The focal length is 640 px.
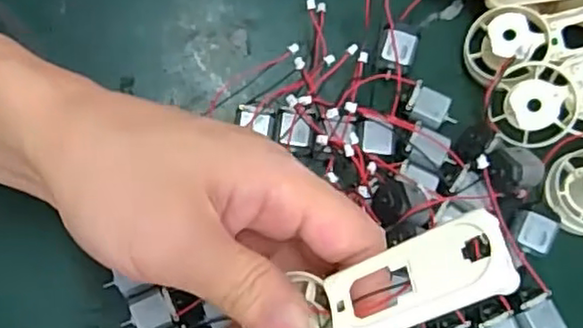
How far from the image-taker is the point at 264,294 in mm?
206

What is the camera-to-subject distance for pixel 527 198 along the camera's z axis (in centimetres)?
32.3

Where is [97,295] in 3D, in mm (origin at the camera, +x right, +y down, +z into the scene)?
(-93, 63, 296)

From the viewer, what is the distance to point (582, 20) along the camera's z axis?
33.9cm

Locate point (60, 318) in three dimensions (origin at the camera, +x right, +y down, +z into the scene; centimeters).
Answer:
(-11.0, 7.3, 29.1)

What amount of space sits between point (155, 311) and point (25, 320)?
0.07 m

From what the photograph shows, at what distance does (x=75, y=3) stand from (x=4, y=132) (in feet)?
0.48

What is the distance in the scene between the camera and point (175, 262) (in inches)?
7.71

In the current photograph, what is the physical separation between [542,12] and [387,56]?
78mm

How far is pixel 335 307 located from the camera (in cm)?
20.3

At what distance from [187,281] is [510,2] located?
0.23 m

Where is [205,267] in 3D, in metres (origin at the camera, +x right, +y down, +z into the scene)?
(-0.028, 0.033, 0.198)

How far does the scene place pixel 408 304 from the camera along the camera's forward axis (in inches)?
7.43

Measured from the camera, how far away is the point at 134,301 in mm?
282

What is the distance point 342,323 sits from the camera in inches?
7.85

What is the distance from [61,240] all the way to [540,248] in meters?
0.23

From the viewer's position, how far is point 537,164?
303 millimetres
